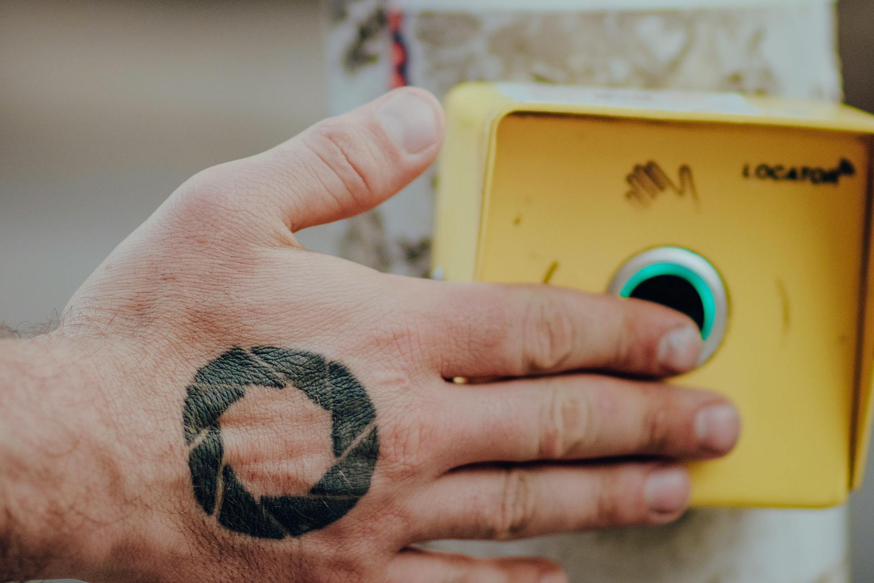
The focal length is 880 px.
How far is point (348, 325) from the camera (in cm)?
24.3
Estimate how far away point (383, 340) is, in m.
0.243
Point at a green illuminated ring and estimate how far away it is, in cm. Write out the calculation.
Position in the image: (688, 273)
Edge pixels: (634, 255), (727, 317)
Span in the image = sqrt((727 - 634)^2 + (317 - 255)^2) = 112 px
Real span ≈ 3.1 cm
Distance = focal length * real span / span in the image = 880 * 3.1 / 112 = 24.4 cm
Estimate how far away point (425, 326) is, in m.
0.245
